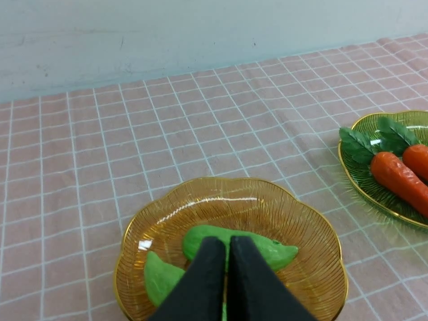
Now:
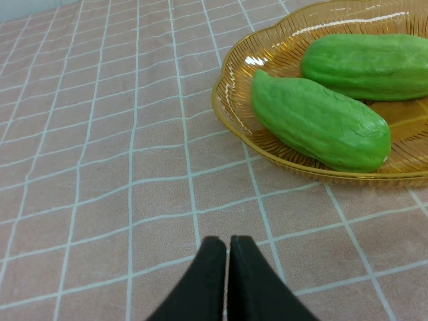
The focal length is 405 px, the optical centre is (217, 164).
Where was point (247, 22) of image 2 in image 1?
[142, 168]
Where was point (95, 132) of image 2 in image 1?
[5, 290]
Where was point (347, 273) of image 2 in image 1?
out of view
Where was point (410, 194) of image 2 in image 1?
out of view
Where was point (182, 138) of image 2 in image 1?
[85, 304]
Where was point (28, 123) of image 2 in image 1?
out of view
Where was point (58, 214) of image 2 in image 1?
out of view
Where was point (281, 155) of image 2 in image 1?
out of view
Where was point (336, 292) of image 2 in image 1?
out of view
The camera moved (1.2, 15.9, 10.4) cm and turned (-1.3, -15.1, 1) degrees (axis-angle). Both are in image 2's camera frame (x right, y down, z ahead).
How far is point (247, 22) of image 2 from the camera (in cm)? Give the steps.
Same point in image 1: (142, 168)
Lens distortion: small
Without the rotation = (142, 168) rotated by (1.3, 15.1, -1) degrees = (250, 159)
Parallax in y = 159 − 22 = 137 px
Pixels from centre = 159 − 164 = -5 px
Depth = (focal length × move down − pixels from centre × move ahead) ÷ parallax = (405 × 15.9 − (-5) × 10.4) ÷ 137 = (6439.5 − (-52)) ÷ 137 = 6491.5 ÷ 137 = 47.4 cm
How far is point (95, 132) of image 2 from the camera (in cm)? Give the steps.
Same point in image 1: (5, 290)
Lens distortion: small
Without the rotation = (5, 290) rotated by (1.3, 15.1, -1) degrees = (130, 271)
Parallax in y = 271 − 132 = 139 px
Pixels from centre = 271 − 164 = 107 px
Depth = (focal length × move down − pixels from centre × move ahead) ÷ parallax = (405 × 15.9 − 107 × 10.4) ÷ 139 = (6439.5 − 1112.8) ÷ 139 = 5326.7 ÷ 139 = 38.3 cm
